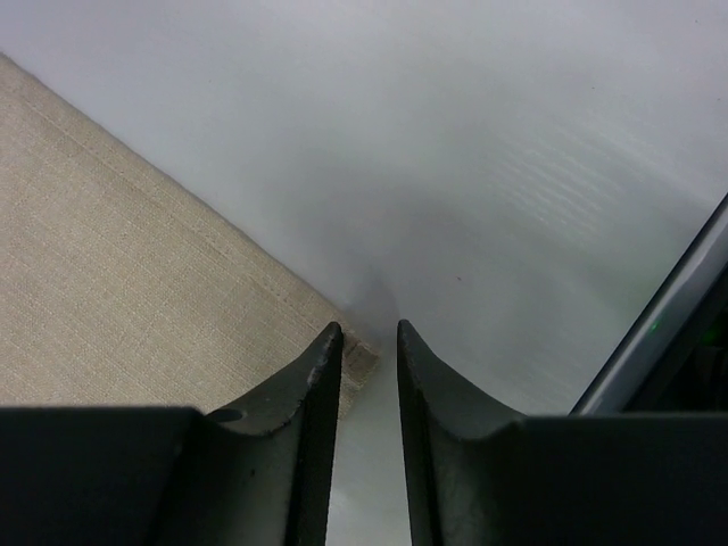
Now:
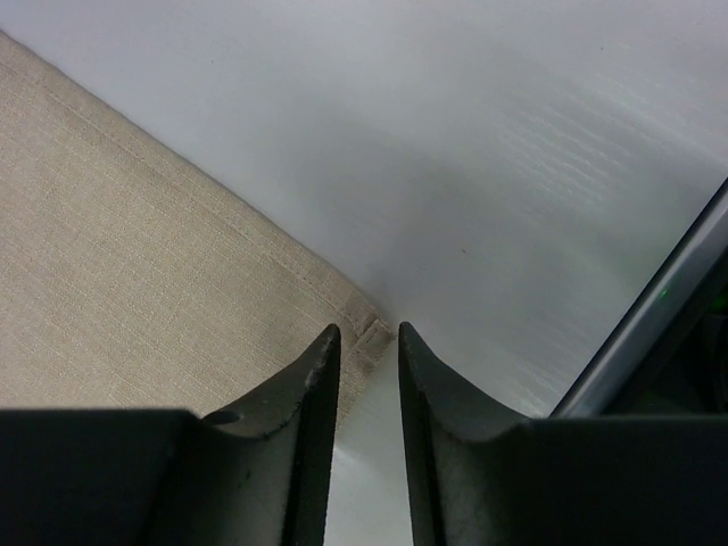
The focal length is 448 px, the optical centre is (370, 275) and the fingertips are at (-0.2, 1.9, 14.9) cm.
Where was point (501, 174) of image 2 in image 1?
[495, 203]
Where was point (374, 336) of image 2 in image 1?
[358, 360]
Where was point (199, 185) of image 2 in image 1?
[179, 202]
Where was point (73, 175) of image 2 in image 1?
[45, 187]
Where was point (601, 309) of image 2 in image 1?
[594, 340]
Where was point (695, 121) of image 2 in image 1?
[681, 159]
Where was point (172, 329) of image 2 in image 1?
[142, 351]
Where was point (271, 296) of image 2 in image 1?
[249, 318]
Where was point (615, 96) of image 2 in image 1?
[607, 133]
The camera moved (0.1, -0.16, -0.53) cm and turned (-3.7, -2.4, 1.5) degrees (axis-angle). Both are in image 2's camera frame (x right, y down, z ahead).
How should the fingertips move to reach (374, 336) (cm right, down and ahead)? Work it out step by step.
In image 1: (358, 360)
Lens distortion: small
Without the rotation = (358, 360) rotated by (3.7, 2.4, -1.5) degrees = (379, 330)
Parallax in y = 330 - 336 = -6 px, too small to triangulate
Depth ≈ 15.9 cm
Right of the camera = (x - centre x) × depth / focal length = (374 - 370) × 15.9 / 448 = 0.1 cm
Down from the camera = (y - centre y) × depth / focal length = (336 - 275) × 15.9 / 448 = 2.2 cm
Offset = (right, down, depth) - fingertips = (0.1, 2.2, 15.9) - (-0.2, 1.9, 14.9) = (0.3, 0.3, 1.0) cm
Would closing now pinch that exact spot? yes
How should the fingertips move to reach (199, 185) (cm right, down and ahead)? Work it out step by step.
In image 1: (179, 202)
Lens distortion: small
Without the rotation = (179, 202) rotated by (3.7, 2.4, -1.5) degrees = (196, 178)
Parallax in y = 178 - 185 = -7 px, too small to triangulate
Depth ≈ 16.8 cm
Right of the camera = (x - centre x) × depth / focal length = (199 - 370) × 16.8 / 448 = -6.4 cm
Down from the camera = (y - centre y) × depth / focal length = (185 - 275) × 16.8 / 448 = -3.4 cm
Offset = (right, down, depth) - fingertips = (-6.4, -3.4, 16.8) - (-0.2, 1.9, 14.9) = (-6.2, -5.3, 1.9) cm
Would closing now pinch that exact spot? no
